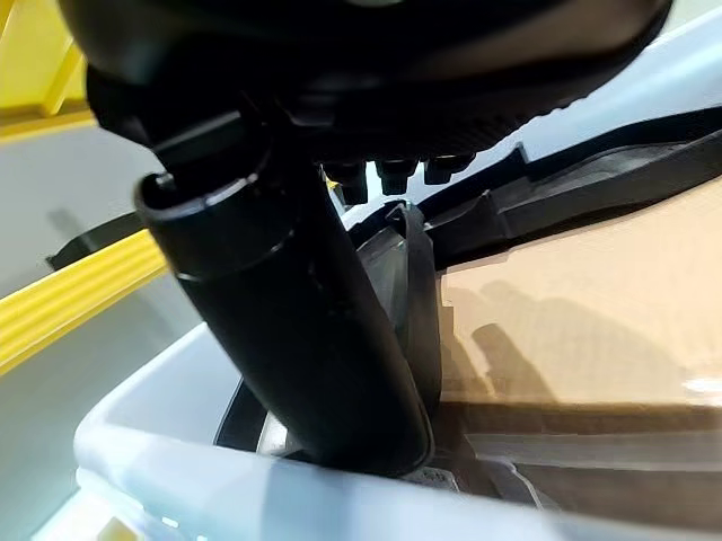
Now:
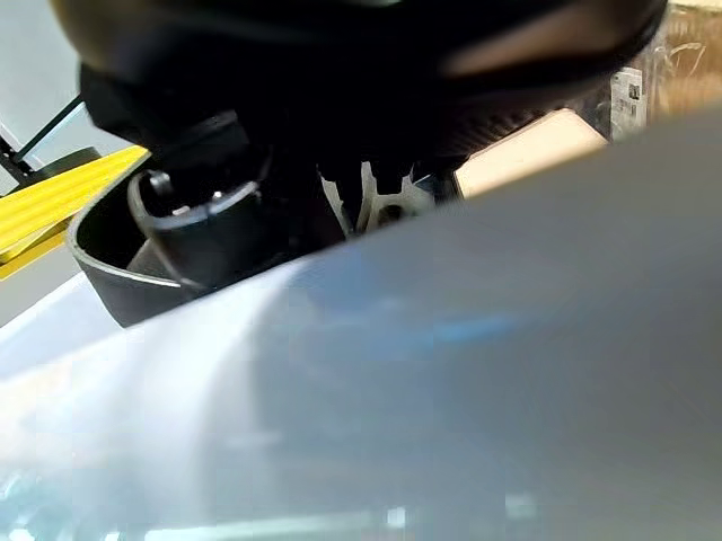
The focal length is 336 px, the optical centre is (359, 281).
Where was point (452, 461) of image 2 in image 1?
out of view
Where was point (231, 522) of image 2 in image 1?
out of view
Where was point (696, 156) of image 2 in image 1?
out of view
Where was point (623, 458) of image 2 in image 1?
out of view
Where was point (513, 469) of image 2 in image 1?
out of view
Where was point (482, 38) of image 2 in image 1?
on the gripper
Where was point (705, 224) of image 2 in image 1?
out of view
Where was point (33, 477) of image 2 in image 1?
out of view
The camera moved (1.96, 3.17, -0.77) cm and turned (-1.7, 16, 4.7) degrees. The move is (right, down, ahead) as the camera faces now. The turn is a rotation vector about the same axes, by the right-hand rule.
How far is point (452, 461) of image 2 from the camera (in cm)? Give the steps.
Same point in image 1: out of view, so can't triangulate
Depth ≈ 4.6 cm
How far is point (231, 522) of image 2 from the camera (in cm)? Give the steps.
Same point in image 1: out of view, so can't triangulate
Depth ≈ 5.0 cm
